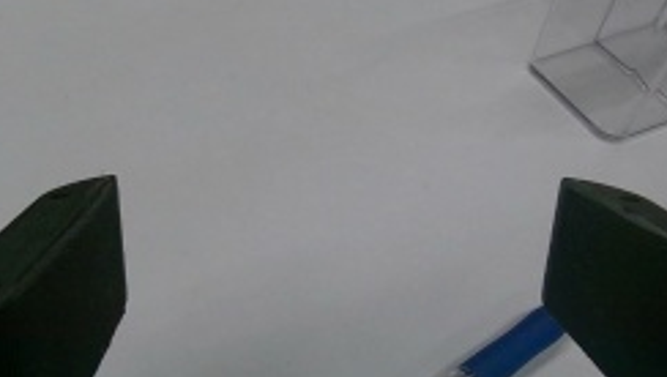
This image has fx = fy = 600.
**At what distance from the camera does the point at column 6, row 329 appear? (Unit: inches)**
It's about 2.6 inches away.

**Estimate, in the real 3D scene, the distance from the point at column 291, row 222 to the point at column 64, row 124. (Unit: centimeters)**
Just about 11.3 centimeters.

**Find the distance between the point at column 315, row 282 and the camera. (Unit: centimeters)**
I'd estimate 20.9 centimeters.

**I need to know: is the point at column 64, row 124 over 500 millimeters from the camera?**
no

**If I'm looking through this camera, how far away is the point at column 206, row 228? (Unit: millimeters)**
Depth: 221 millimeters.

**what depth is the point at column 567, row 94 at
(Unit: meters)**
About 0.276 meters.

